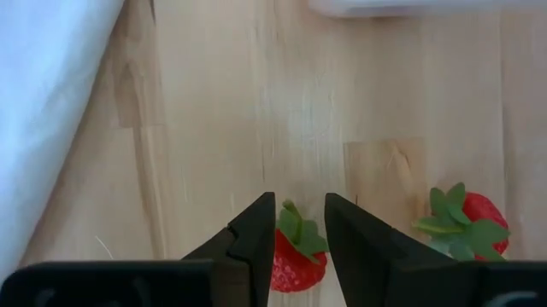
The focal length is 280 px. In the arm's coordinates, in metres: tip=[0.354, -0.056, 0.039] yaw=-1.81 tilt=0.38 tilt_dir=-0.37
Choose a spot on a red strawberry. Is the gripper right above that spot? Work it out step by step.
Red strawberry: at (301, 246)
Spot straight below the gripper: (292, 195)
Error right in the image ~ 0.002 m
Error up in the image ~ -0.020 m
Image right, in the arm's axes = (cos(yaw), sin(yaw)) = (cos(-1.81), sin(-1.81)) = (-0.237, -0.972)
Image up, in the arm's axes = (-sin(yaw), cos(yaw)) = (0.972, -0.237)
Move = error right * image right + error up * image up = 0.002 * (-0.237, -0.972) + (-0.020) * (0.972, -0.237) = (-0.020, 0.003) m
Goal = tip + move = (0.354, -0.056) + (-0.020, 0.003) = (0.334, -0.053) m
Length of the move = sqrt((-0.020)**2 + 0.003**2) = 0.02022 m
Lined up (within 0.02 m)? 0.02022 >= 0.02, so no
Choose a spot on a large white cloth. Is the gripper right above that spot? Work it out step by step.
Large white cloth: at (55, 31)
Spot straight below the gripper: (292, 195)
Error right in the image ~ -0.103 m
Error up in the image ~ 0.074 m
Image right, in the arm's axes = (cos(yaw), sin(yaw)) = (cos(-1.81), sin(-1.81)) = (-0.237, -0.972)
Image up, in the arm's axes = (-sin(yaw), cos(yaw)) = (0.972, -0.237)
Move = error right * image right + error up * image up = -0.103 * (-0.237, -0.972) + 0.074 * (0.972, -0.237) = (0.096, 0.083) m
Goal = tip + move = (0.354, -0.056) + (0.096, 0.083) = (0.450, 0.027) m
Length of the move = sqrt(0.096**2 + 0.083**2) = 0.127 m
Lined up (within 0.02 m)? 0.127 >= 0.02, so no
